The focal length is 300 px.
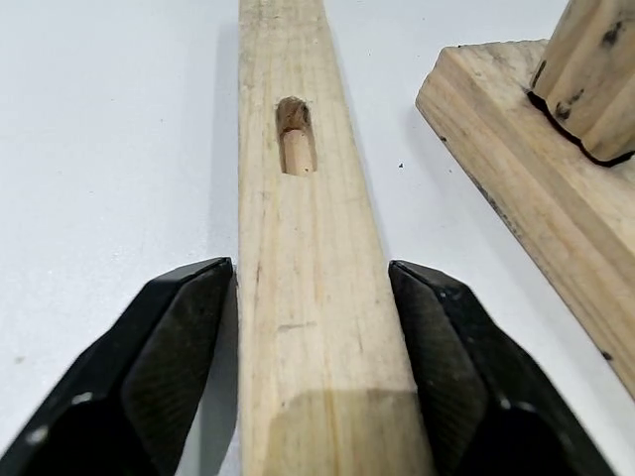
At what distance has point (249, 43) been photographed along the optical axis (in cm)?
11.9

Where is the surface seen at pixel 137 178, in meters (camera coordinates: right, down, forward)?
(-0.071, -0.030, 0.119)

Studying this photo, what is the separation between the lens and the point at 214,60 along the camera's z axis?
156mm

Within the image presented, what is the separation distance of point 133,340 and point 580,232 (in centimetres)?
13.0

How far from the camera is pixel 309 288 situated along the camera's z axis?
7.6 centimetres

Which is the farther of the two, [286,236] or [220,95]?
[220,95]

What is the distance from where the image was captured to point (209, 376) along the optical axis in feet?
0.289

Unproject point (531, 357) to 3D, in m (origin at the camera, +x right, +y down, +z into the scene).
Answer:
(0.040, 0.020, 0.057)

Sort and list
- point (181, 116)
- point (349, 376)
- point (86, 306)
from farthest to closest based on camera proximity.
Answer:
point (181, 116)
point (86, 306)
point (349, 376)

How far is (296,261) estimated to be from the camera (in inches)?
3.11

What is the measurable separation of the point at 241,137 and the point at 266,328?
0.211 ft

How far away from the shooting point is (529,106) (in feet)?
0.381

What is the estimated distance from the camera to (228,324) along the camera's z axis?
0.093m

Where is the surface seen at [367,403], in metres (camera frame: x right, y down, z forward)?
(0.011, 0.032, 0.064)

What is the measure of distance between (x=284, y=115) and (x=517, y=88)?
9.4 cm

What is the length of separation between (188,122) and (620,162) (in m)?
0.170

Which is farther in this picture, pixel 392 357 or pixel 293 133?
pixel 293 133

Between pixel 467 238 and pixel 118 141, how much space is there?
0.488 feet

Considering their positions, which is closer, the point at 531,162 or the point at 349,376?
the point at 349,376

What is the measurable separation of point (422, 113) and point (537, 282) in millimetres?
94

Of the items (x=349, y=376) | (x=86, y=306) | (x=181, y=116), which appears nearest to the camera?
(x=349, y=376)

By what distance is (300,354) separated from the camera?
6.8 centimetres

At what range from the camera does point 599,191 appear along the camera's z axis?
97mm
